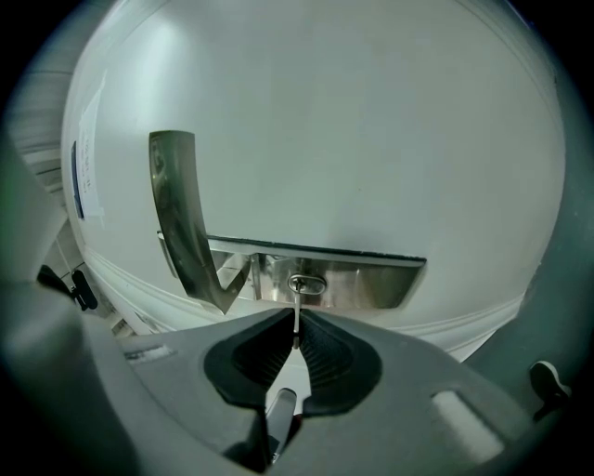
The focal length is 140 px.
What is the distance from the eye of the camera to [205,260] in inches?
3.19

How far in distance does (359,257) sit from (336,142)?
9.7cm

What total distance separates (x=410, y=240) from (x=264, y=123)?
16.6 centimetres

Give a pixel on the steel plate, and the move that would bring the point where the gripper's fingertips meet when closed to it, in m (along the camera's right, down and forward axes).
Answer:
(363, 284), offset (0.072, -0.007, 0.022)

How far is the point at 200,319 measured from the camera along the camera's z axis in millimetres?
197

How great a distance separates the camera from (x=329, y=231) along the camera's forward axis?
4.73 inches

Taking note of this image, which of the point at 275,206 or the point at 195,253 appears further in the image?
the point at 275,206

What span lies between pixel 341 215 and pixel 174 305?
31.9 centimetres

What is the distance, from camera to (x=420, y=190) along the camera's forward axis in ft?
0.32

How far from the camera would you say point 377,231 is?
116mm

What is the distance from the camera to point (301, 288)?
0.13m

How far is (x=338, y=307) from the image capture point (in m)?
0.15

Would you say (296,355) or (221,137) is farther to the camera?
(296,355)

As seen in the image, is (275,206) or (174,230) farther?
(275,206)

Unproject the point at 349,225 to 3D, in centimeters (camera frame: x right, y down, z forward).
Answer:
(4.4, -1.0, 11.7)

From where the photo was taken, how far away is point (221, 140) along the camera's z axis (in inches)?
3.83

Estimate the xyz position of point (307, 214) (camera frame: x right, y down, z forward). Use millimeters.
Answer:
(8, -19, 117)

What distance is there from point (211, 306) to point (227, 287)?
0.02m
